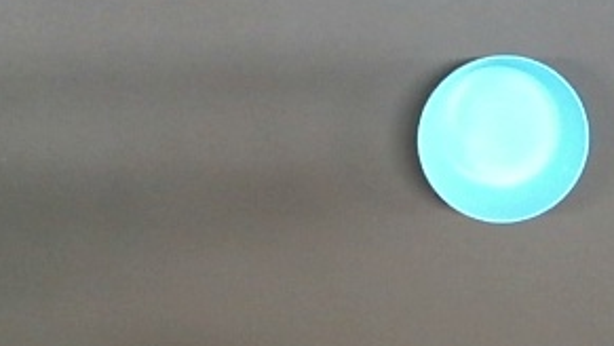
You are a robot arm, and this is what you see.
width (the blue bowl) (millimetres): 124
